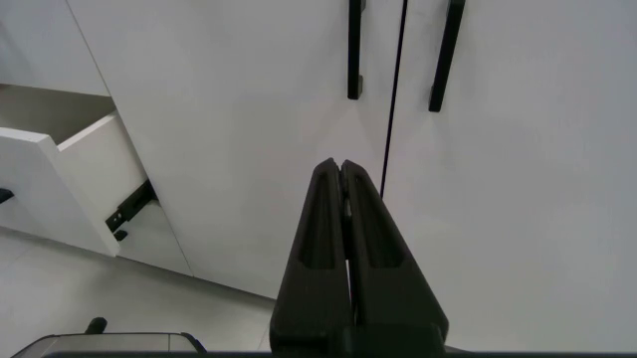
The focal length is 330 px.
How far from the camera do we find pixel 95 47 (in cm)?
40.4

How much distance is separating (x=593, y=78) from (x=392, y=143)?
0.177 m

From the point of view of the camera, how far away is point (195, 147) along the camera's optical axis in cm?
46.1

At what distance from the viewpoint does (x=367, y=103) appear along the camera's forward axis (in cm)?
34.4

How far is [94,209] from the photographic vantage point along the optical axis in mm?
479

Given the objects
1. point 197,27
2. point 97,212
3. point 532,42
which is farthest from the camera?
point 97,212

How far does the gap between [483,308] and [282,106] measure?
0.412 metres

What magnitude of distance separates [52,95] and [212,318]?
533 mm

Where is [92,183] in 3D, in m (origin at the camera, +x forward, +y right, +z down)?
(0.471, -0.329, 0.001)

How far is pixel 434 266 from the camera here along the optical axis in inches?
17.98

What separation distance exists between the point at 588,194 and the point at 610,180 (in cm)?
2.2

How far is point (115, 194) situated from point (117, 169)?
1.62 inches

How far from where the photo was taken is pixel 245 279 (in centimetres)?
65.3

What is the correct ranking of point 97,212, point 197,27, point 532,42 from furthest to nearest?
point 97,212 → point 197,27 → point 532,42

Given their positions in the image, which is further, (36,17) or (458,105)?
(36,17)

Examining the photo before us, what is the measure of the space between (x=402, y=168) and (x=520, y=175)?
11.9 centimetres

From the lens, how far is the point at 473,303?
484 mm

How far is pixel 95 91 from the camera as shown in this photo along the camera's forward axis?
0.452m

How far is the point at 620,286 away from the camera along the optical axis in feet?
1.306

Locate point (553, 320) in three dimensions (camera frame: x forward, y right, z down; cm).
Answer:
(46.0, 33.3, 19.5)

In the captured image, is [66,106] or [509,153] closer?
[509,153]

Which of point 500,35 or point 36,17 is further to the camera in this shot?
point 36,17

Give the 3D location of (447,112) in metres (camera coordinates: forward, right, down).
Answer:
(0.318, 0.127, -0.068)
